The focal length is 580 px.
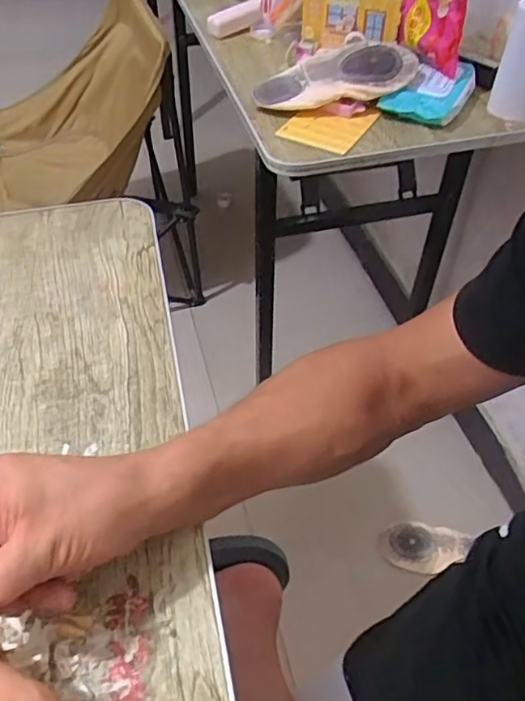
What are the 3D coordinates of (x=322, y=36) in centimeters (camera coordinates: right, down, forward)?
(8.6, -45.5, 83.3)

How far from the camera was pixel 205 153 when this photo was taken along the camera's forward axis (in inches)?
93.79

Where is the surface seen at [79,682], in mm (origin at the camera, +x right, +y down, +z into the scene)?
(-103, 187, 334)

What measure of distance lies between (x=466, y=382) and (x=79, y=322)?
323 millimetres

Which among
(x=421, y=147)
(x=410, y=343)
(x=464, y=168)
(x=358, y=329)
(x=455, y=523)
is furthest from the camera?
(x=358, y=329)

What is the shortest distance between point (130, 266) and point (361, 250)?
1.14 metres

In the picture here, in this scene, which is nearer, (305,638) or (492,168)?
(492,168)

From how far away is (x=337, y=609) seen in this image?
1200mm

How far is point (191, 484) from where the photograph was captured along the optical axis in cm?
34.9

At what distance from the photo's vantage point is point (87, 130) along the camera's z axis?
1.47 m

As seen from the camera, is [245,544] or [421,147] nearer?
[245,544]

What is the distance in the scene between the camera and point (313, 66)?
75.6 centimetres

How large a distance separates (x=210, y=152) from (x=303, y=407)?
2.21 m

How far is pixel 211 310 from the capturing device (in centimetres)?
154.3

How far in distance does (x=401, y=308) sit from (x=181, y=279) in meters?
0.61

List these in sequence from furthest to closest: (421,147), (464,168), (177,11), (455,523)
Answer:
(177,11) → (455,523) → (464,168) → (421,147)

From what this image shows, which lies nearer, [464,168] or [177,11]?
[464,168]

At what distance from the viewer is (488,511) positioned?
1.12 meters

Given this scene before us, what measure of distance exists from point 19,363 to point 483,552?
459mm

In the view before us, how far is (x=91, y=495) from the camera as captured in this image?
12.37 inches

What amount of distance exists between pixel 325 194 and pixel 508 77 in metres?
0.35

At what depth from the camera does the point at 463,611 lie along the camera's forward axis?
1.699ft

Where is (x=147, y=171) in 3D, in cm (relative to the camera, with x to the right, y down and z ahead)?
(-37.5, -58.1, 186.8)
